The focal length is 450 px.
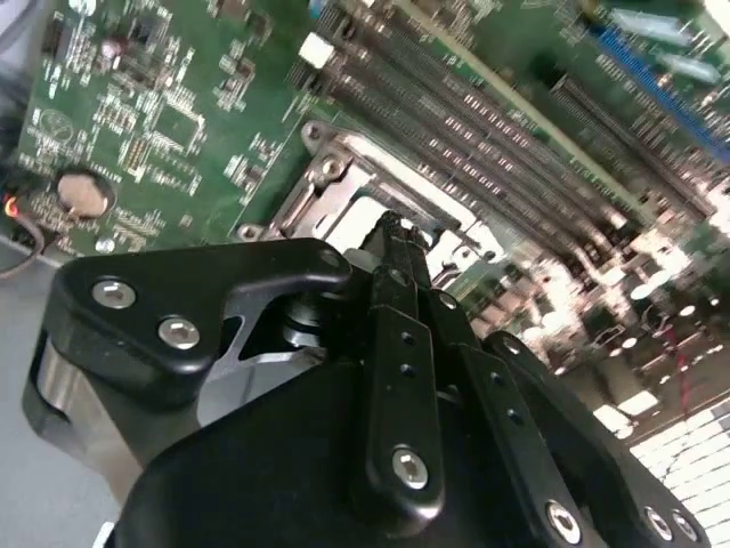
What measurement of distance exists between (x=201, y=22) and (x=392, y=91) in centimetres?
7.0

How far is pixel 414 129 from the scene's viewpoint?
17.1 cm

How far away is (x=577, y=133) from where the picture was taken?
170mm

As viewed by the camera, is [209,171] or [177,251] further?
[209,171]

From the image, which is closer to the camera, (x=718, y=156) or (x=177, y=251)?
(x=177, y=251)

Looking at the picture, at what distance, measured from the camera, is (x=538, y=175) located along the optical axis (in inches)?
7.08

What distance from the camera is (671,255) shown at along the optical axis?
0.20 meters

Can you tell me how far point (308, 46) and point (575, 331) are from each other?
0.18 meters

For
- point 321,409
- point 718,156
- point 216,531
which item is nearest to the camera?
point 216,531

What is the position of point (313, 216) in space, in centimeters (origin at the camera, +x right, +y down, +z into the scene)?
(-2.1, -2.3, 18.9)

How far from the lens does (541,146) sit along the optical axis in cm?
17.3

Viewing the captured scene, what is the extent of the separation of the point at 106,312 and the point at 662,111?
0.621ft

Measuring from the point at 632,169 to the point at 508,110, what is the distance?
5.7 cm

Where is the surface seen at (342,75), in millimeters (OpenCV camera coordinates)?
(-7, -69, 160)

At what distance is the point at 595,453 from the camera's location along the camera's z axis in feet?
0.29

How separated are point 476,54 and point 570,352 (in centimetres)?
16.0

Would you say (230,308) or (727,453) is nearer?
(230,308)

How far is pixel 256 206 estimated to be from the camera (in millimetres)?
195

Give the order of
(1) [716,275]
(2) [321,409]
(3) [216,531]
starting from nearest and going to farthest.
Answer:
(3) [216,531], (2) [321,409], (1) [716,275]

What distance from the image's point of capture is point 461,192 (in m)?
0.19

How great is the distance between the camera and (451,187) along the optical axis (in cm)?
18.6

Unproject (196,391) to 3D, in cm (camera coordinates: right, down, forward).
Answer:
(-2.6, 1.9, 7.1)

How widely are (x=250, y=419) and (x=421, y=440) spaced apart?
1.01 inches
